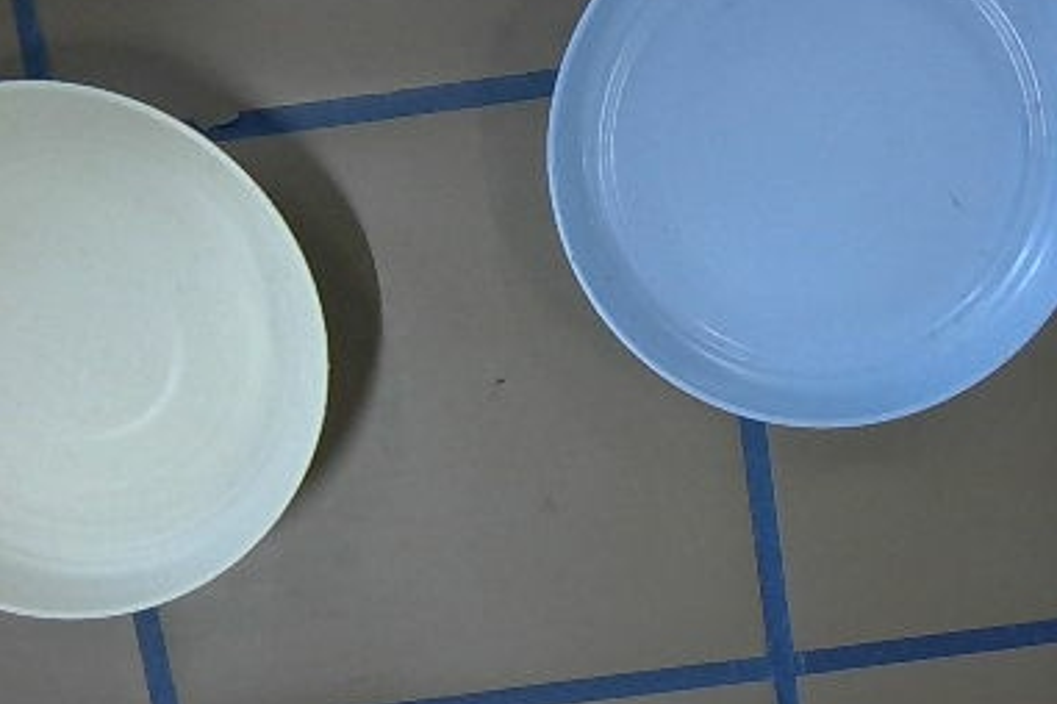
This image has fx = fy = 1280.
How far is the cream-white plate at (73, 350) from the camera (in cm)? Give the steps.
Actual size ≈ 20.2 cm
Edge pixels: (72, 87), (72, 616)
Size in the image = 616 − 87 = 529 px
Depth = focal length × actual size ÷ size in the image = 1280 × 20.2 ÷ 529 = 48.9 cm
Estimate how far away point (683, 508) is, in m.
0.508
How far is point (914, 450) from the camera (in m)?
0.505
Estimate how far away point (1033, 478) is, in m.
0.507
